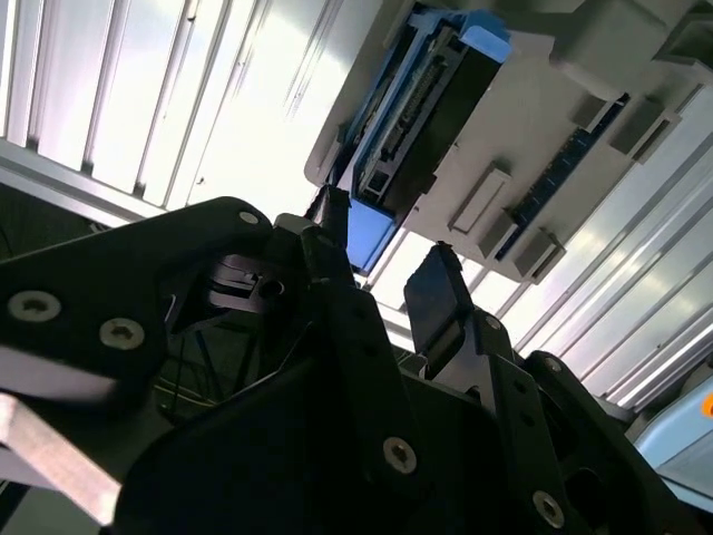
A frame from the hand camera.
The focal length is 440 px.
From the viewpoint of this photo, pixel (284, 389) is 76 mm away.
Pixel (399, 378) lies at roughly 77 mm from the camera.
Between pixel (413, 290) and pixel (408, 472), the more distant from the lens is pixel (413, 290).
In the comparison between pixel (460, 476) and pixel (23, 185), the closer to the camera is pixel (460, 476).
